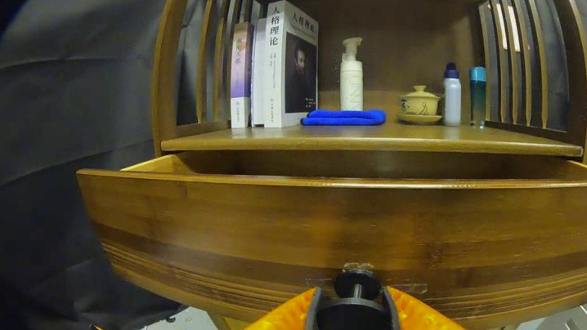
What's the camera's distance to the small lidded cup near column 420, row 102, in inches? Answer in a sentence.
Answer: The small lidded cup near column 420, row 102 sits 16.8 inches from the camera.
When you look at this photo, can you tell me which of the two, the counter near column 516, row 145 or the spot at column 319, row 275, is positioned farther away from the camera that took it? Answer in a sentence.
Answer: Depth comparison of the counter near column 516, row 145 and the spot at column 319, row 275: the farther is the counter near column 516, row 145.
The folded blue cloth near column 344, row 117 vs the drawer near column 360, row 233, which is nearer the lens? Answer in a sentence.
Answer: Weighing the folded blue cloth near column 344, row 117 against the drawer near column 360, row 233 for camera distance, the nearer is the drawer.
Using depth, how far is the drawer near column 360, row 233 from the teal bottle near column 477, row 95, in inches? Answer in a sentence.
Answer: distance from the drawer near column 360, row 233 to the teal bottle near column 477, row 95 is roughly 19.0 inches
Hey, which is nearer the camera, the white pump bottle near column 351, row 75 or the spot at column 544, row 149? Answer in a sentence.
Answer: In the comparison between the white pump bottle near column 351, row 75 and the spot at column 544, row 149, the closer to the camera is the spot at column 544, row 149.
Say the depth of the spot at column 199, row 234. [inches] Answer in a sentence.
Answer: Judging by eye, the spot at column 199, row 234 is 6.3 inches from the camera.
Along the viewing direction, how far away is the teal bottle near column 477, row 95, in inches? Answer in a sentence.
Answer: From the lens, the teal bottle near column 477, row 95 is about 16.7 inches away.
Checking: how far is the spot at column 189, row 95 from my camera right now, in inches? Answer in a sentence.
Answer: The spot at column 189, row 95 is at a depth of 36.4 inches.
